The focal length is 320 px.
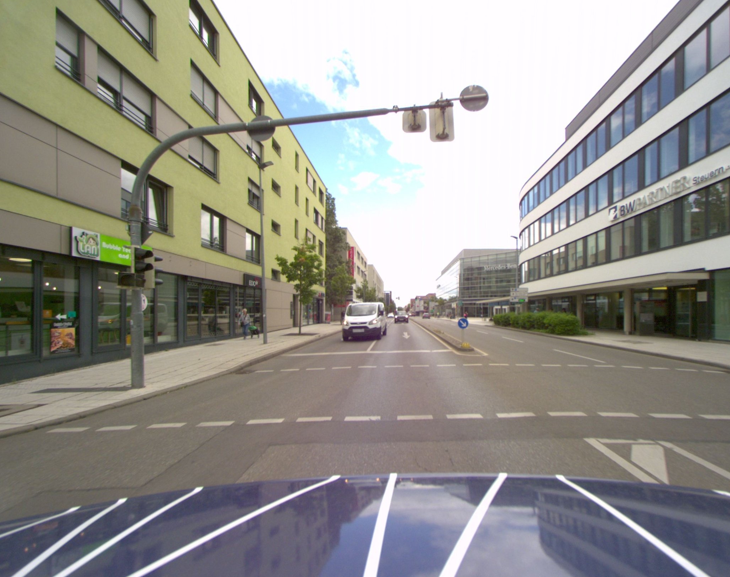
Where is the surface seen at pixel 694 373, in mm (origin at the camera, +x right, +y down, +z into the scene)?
(8635, 2202, 7585)

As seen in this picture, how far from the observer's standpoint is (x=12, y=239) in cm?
820

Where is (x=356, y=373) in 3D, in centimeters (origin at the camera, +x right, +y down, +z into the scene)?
(-20, 225, 840)

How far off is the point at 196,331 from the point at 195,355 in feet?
9.87

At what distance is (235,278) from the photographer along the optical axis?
1791cm

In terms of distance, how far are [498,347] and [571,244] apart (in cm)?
1829

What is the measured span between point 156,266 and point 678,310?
933 inches

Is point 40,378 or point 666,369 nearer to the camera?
point 666,369

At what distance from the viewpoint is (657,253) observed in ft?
52.1

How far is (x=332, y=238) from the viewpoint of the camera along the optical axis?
167 ft

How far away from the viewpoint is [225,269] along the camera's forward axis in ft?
55.3

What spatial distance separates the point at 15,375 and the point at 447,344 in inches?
508

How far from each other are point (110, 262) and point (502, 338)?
16.4 metres

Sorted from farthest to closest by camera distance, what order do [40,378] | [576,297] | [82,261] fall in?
1. [576,297]
2. [82,261]
3. [40,378]

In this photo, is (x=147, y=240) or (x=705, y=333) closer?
(x=147, y=240)

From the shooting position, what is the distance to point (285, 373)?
29.6ft

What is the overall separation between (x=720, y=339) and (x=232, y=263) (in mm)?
22887

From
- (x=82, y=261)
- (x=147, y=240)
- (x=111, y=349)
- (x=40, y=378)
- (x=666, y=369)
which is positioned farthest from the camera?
(x=111, y=349)

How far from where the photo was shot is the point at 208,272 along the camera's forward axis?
612 inches

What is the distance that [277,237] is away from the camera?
78.3 ft

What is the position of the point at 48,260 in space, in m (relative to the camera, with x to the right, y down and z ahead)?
(-7.90, -0.65, 9.00)

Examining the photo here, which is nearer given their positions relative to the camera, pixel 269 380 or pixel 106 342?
pixel 269 380

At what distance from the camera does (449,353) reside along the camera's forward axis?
1085 centimetres
